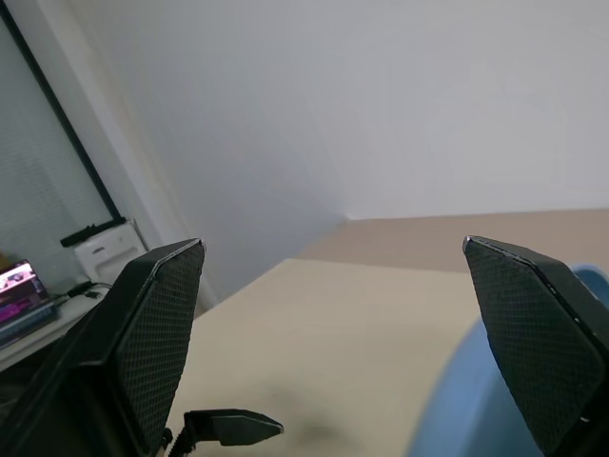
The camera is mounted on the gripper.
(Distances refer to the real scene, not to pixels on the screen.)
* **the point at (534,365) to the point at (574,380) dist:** 1 centimetre
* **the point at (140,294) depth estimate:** 7 centimetres
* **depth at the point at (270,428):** 26 centimetres
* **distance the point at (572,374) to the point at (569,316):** 1 centimetre
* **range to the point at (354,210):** 85 centimetres
